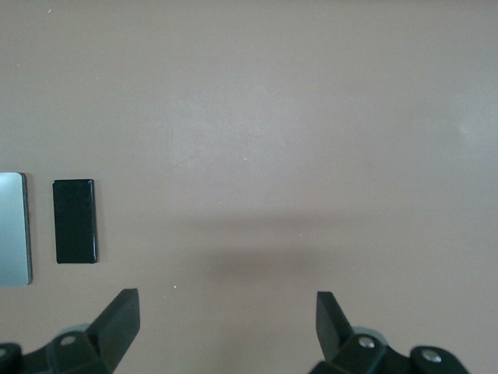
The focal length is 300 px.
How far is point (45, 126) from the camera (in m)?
0.546
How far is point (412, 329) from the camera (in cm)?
59.3
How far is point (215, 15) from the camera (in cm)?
54.0
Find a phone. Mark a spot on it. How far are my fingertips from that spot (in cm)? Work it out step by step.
Where the fingertips would meet: pixel (231, 298), depth ≈ 16.4 cm
Phone: pixel (75, 220), depth ≈ 55.4 cm
Forward = object depth - fingertip depth = 55.4 - 16.4 = 39.0 cm
Right of the fingertips ≈ -31.5 cm
Down from the fingertips ≈ -0.1 cm
Total distance = √(forward² + right² + down²) = √(39.0² + (-31.5)² + (-0.1)²) = 50.1 cm
